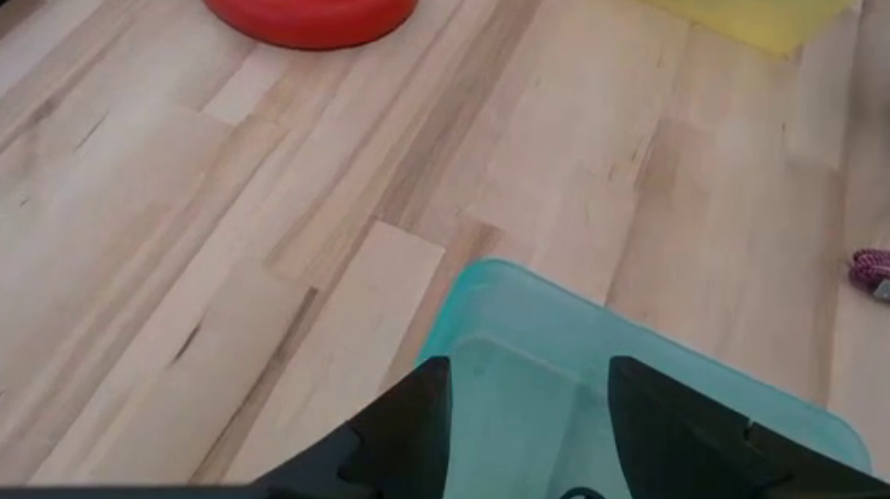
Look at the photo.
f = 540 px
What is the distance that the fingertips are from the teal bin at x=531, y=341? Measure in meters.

0.167 meters

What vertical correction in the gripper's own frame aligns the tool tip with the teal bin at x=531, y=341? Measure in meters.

down by 0.063 meters

